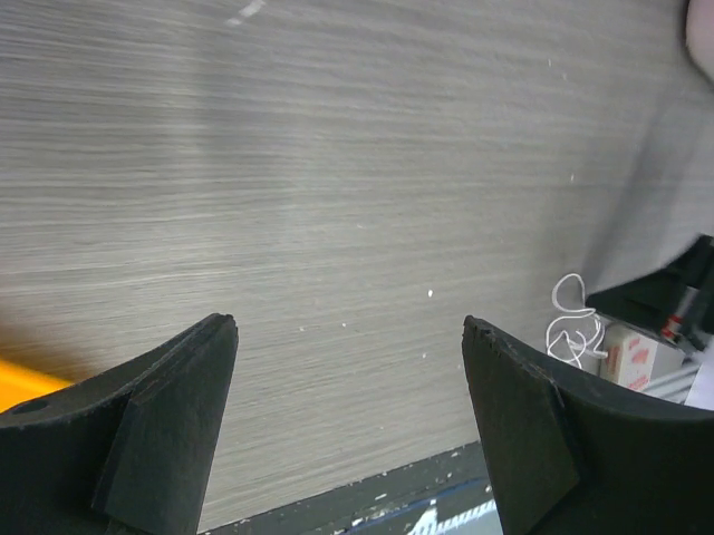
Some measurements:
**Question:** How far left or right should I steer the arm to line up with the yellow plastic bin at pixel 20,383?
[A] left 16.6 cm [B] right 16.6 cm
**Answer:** [A]

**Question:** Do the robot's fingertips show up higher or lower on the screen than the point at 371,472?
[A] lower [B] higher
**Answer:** [B]

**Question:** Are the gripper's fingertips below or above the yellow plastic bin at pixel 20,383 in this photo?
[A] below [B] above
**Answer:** [B]

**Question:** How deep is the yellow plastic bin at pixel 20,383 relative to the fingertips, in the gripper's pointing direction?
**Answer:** 1.5 cm

